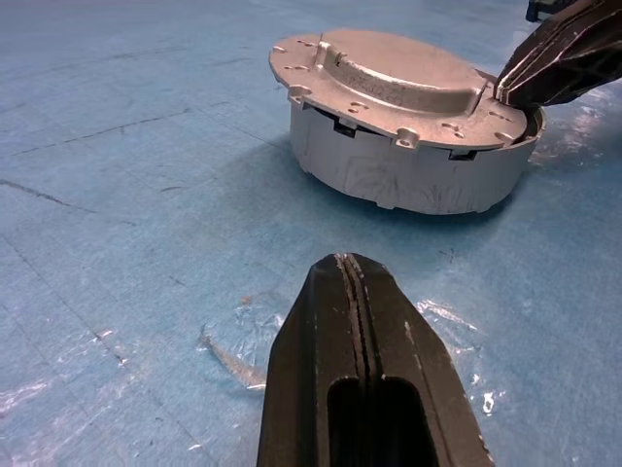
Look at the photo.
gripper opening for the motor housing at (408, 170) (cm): 9.3
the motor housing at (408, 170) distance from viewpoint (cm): 12.6
